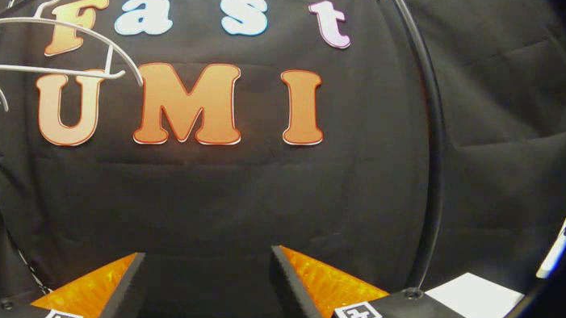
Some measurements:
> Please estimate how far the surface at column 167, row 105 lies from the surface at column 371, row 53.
About 40.6 inches apart.
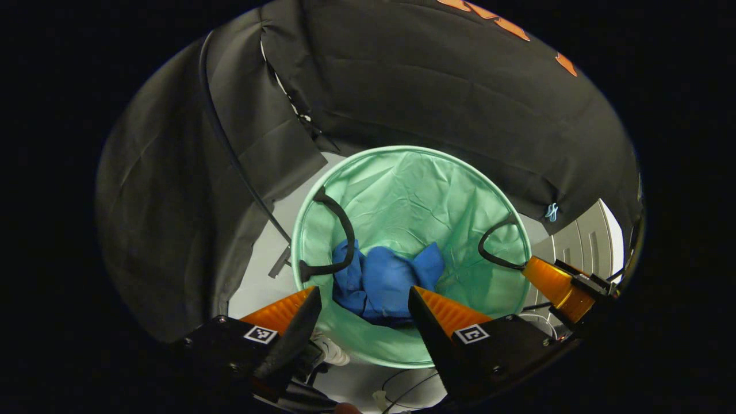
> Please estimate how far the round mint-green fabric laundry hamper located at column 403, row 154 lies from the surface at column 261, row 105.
About 26.3 inches apart.
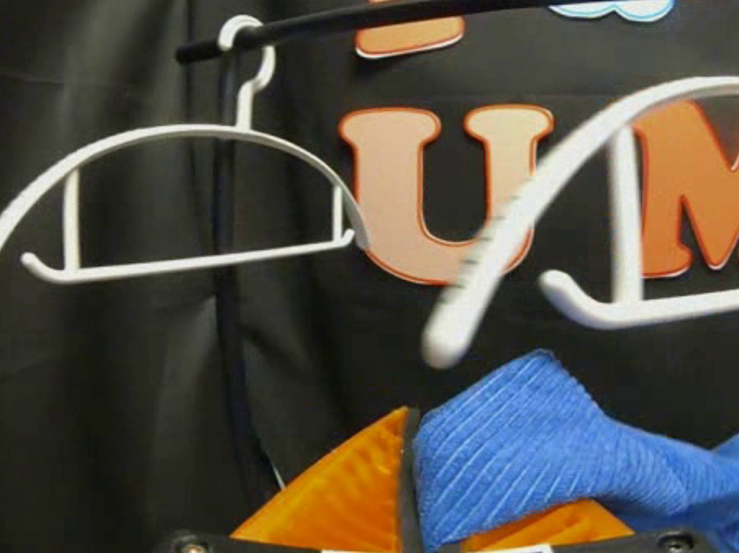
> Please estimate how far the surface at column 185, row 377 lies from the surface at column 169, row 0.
About 28.3 inches apart.
